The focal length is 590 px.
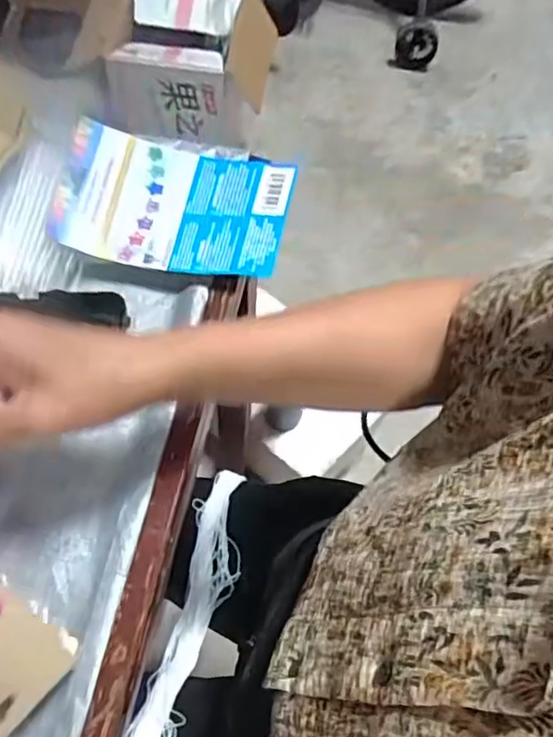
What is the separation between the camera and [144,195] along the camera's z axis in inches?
20.52

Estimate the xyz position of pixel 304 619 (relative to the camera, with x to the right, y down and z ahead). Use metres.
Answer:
(0.019, 0.165, 0.360)

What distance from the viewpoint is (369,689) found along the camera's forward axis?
0.857 ft

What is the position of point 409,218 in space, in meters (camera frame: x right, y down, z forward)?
(0.304, -0.321, 1.563)

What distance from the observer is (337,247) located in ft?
4.697

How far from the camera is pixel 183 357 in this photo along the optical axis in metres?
0.339

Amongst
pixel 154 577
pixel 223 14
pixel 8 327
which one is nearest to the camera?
pixel 8 327

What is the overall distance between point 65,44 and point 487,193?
41.39 inches

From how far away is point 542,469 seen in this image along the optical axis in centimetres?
26.7

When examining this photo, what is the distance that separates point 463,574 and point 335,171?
145.8 cm

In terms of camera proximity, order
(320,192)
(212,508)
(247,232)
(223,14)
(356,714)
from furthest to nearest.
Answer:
(320,192) > (223,14) > (212,508) > (247,232) > (356,714)

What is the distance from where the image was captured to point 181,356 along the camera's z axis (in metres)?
0.339

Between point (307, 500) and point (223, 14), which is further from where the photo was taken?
point (223, 14)

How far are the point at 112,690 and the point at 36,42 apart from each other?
159.2 centimetres

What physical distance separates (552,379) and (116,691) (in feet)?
1.027

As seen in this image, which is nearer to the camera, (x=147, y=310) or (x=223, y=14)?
(x=147, y=310)

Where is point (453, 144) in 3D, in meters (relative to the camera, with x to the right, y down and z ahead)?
(0.425, -0.510, 1.692)

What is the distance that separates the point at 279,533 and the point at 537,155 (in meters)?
1.465

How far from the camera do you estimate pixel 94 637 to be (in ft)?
1.155

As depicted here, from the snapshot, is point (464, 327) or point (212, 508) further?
point (212, 508)

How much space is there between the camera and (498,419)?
351 millimetres

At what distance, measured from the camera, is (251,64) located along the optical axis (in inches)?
66.17

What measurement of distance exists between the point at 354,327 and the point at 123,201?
0.236m
